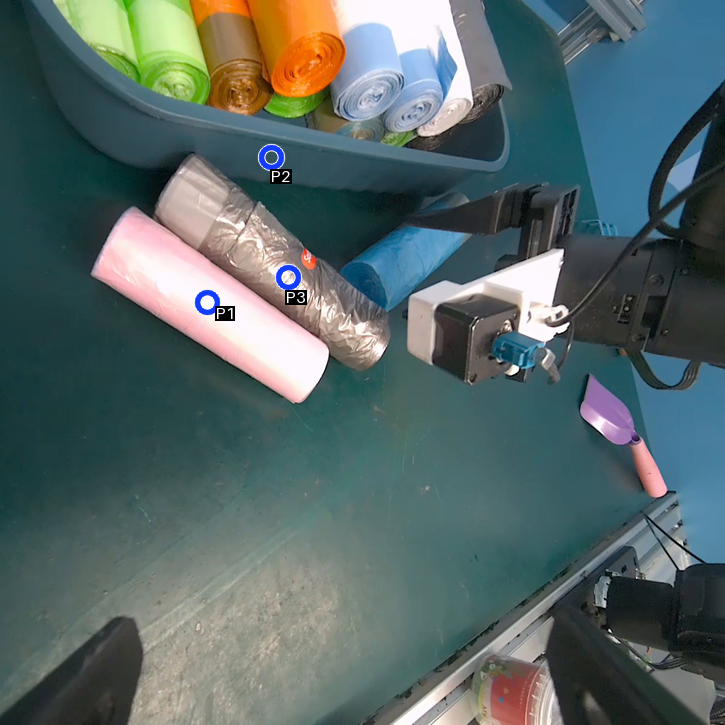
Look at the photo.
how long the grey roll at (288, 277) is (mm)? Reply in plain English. My estimate is 152 millimeters.
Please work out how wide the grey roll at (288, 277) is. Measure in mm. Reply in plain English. roughly 39 millimeters
